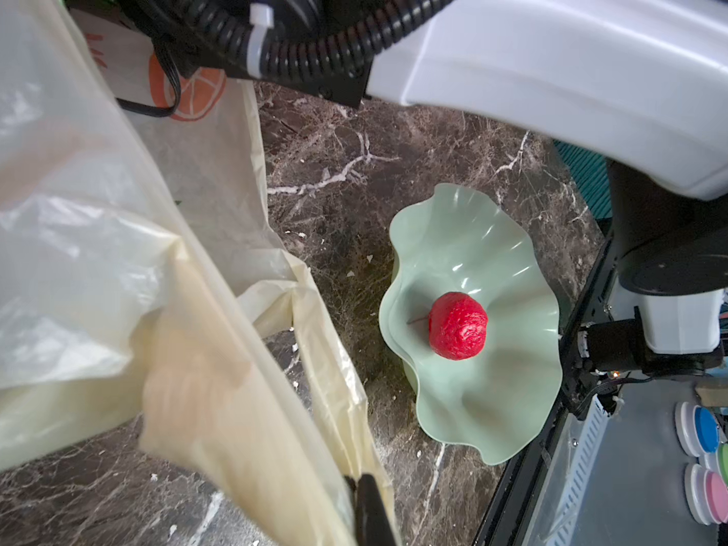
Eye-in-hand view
For my lab report, what is the width of the red fruit located at column 456, row 318 in cm? Just the number.

5

From the camera, how far is the wavy green dish in cm? Just the number.

36

